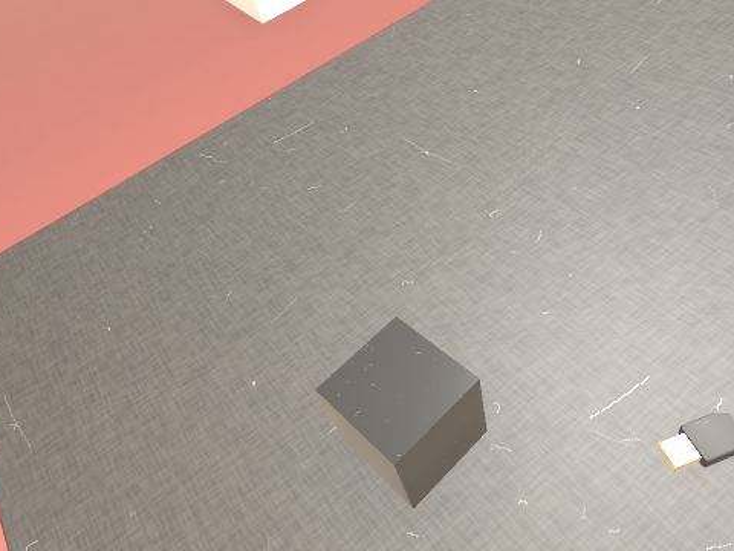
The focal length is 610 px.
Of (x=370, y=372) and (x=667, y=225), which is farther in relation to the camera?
(x=667, y=225)

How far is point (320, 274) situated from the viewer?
0.378 m

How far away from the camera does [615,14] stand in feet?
1.596

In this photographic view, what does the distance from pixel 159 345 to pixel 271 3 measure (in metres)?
2.046

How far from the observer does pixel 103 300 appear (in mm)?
404

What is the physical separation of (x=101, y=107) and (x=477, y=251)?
2.000 meters

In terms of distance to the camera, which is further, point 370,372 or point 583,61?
point 583,61

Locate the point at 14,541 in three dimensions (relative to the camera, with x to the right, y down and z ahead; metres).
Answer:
(-0.177, 0.133, 0.308)

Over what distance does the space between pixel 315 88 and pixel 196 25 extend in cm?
201.9

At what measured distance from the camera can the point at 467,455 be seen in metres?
0.287

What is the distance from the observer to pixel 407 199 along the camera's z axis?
1.323 ft

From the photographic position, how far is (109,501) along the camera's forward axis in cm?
31.1

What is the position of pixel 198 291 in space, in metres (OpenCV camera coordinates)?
(-0.108, 0.010, 0.391)

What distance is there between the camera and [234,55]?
2.072 m

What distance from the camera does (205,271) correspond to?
15.77 inches

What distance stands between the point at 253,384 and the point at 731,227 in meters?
0.276
